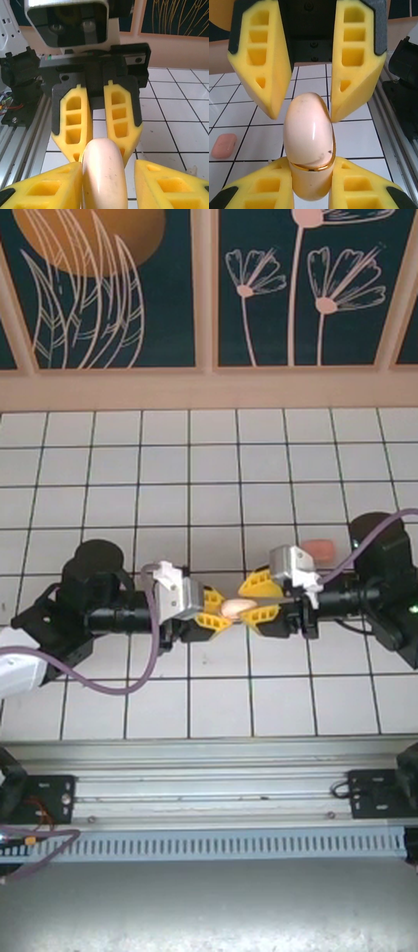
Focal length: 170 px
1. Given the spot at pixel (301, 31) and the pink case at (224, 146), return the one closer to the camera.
spot at pixel (301, 31)
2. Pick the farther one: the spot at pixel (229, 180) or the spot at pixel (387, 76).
spot at pixel (387, 76)
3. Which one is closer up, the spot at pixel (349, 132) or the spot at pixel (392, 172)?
spot at pixel (392, 172)
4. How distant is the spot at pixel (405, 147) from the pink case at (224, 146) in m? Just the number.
0.369
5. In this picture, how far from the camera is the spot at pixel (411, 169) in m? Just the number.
0.304
